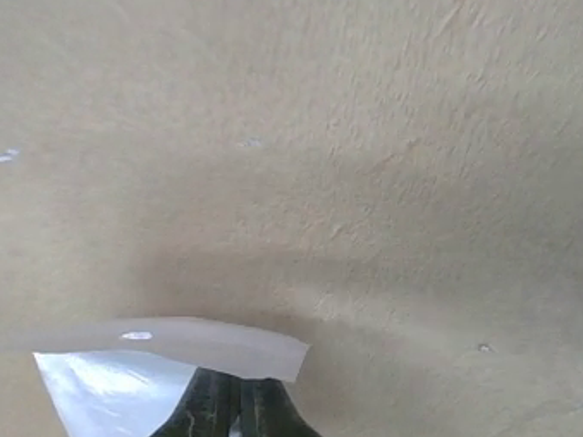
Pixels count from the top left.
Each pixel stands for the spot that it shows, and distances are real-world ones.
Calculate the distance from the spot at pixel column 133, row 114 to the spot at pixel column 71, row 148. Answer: 0.7 inches
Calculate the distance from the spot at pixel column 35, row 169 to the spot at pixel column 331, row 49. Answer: 2.8 inches
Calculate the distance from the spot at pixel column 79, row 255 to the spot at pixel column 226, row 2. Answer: 2.6 inches
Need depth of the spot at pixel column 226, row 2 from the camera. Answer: 5.9 inches
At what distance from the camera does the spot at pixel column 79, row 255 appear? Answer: 6.8 inches
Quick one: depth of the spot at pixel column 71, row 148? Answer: 6.5 inches
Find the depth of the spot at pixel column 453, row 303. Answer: 6.7 inches
